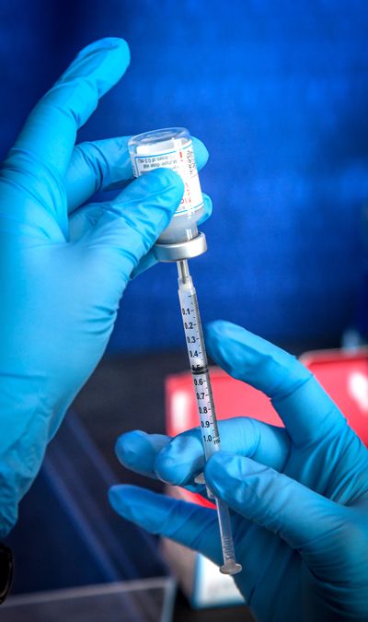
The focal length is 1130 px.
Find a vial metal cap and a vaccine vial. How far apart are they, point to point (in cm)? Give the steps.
Vial metal cap: pixel (181, 249), depth ≈ 42.9 cm
Vaccine vial: pixel (192, 199), depth ≈ 43.6 cm
Difference across the image ≈ 2.0 cm
Depth difference = 43.6 - 42.9 = 0.7 cm
Distance = √(difference across the image² + depth difference²) = √(2.0² + 0.7²) = 2.1 cm
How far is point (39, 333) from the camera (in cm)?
42.0
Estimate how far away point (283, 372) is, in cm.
45.2
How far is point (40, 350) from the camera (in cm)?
42.0
